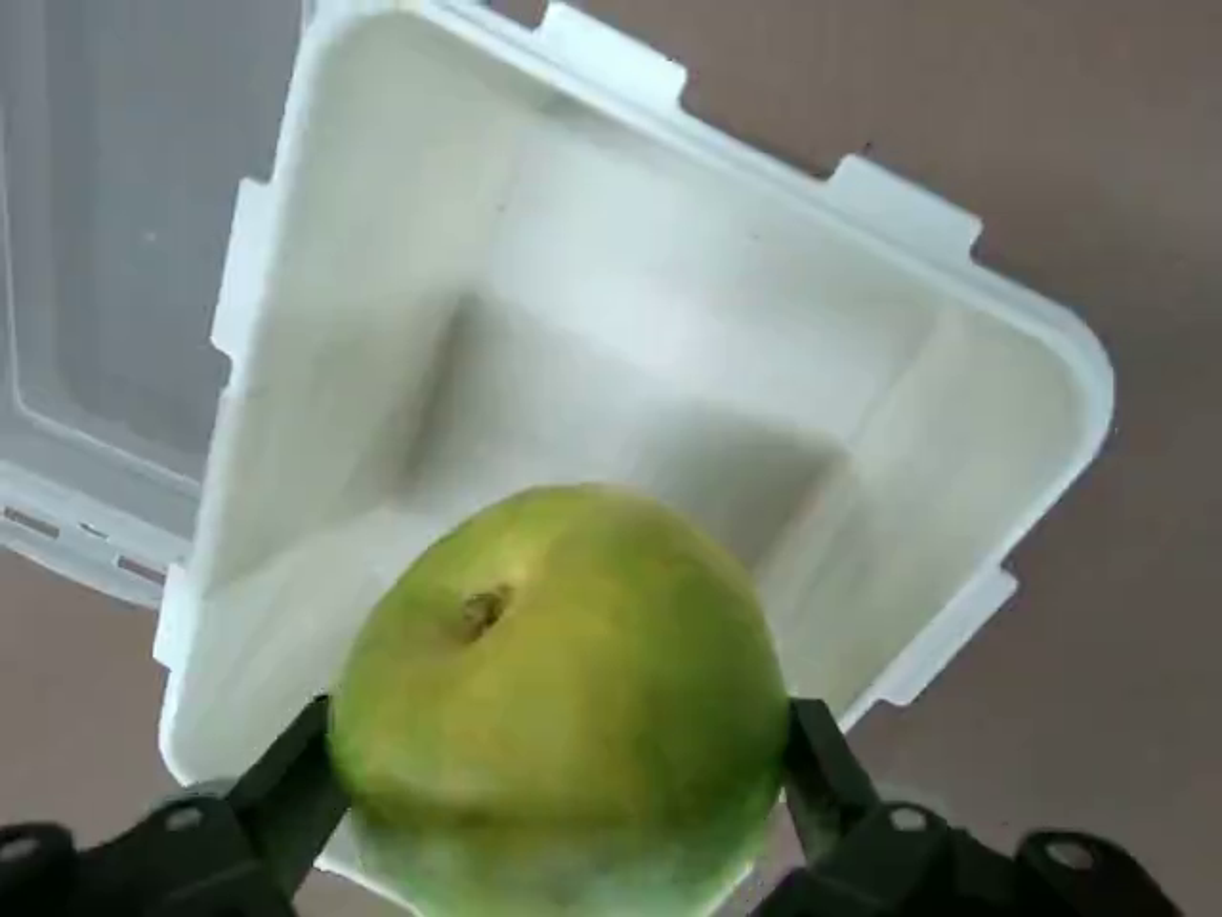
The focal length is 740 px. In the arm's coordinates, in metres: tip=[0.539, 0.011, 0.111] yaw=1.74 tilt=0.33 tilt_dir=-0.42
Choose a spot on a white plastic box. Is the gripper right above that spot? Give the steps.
White plastic box: pixel (629, 362)
Where the gripper would land: (654, 494)
Error right in the image ≈ -0.008 m
Error up in the image ≈ 0.046 m
Image right, in the arm's axes = (cos(yaw), sin(yaw)) = (cos(1.74), sin(1.74)) = (-0.168, 0.986)
Image up, in the arm's axes = (-sin(yaw), cos(yaw)) = (-0.986, -0.168)
Move = error right * image right + error up * image up = -0.008 * (-0.168, 0.986) + 0.046 * (-0.986, -0.168) = (-0.044, -0.016) m
Target = tip + move = (0.539, 0.011) + (-0.044, -0.016) = (0.495, -0.005) m
Length of the move = sqrt((-0.044)^2 + (-0.016)^2) = 0.047 m
Lined up (within 0.02 m)? 0.047 >= 0.02, so no
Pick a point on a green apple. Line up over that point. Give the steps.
Green apple: pixel (568, 705)
Where the gripper would land: (654, 494)
Error right in the image ≈ 0.009 m (as if seen from straight overhead; perspective puts the point's pixel left of the landing spot)
Error up in the image ≈ 0.032 m (as if seen from straight overhead; perspective puts the point's pixel below the landing spot)
Image right, in the arm's axes = (cos(yaw), sin(yaw)) = (cos(1.74), sin(1.74)) = (-0.168, 0.986)
Image up, in the arm's axes = (-sin(yaw), cos(yaw)) = (-0.986, -0.168)
Move = error right * image right + error up * image up = 0.009 * (-0.168, 0.986) + 0.032 * (-0.986, -0.168) = (-0.033, 0.003) m
Target = tip + move = (0.539, 0.011) + (-0.033, 0.003) = (0.506, 0.014) m
Length of the move = sqrt((-0.033)^2 + 0.003^2) = 0.033 m
Already lined up (within 0.02 m)? 0.033 >= 0.02, so no
